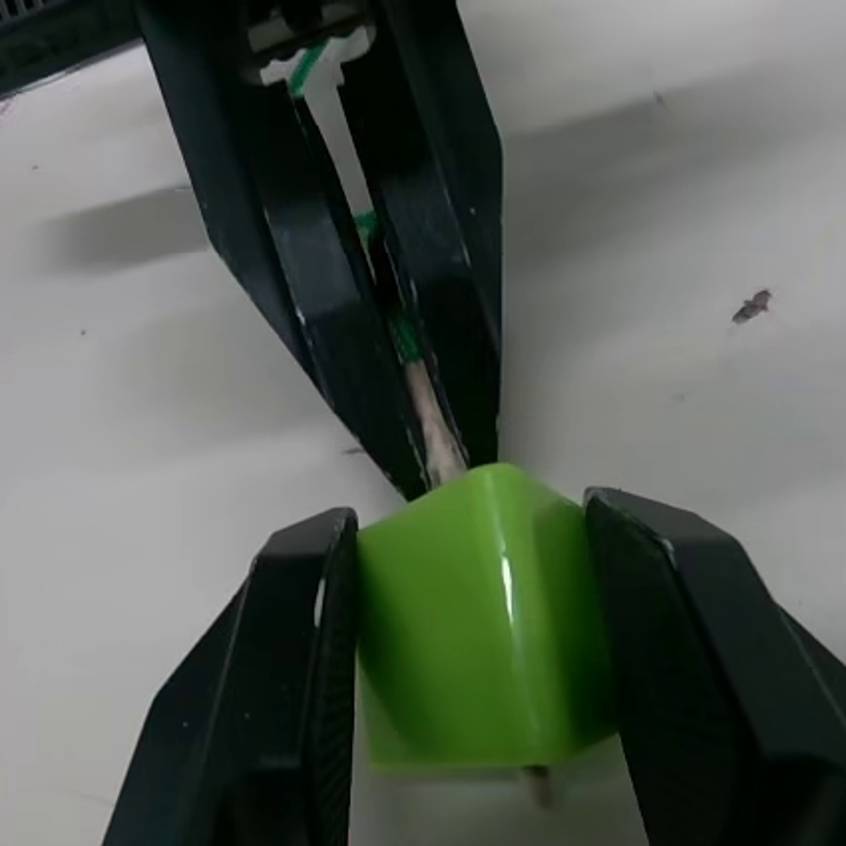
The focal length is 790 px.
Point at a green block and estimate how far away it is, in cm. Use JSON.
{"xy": [484, 653], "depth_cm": 8.0}
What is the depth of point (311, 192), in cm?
9.3
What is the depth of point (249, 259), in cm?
9.3
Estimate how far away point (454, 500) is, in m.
0.086
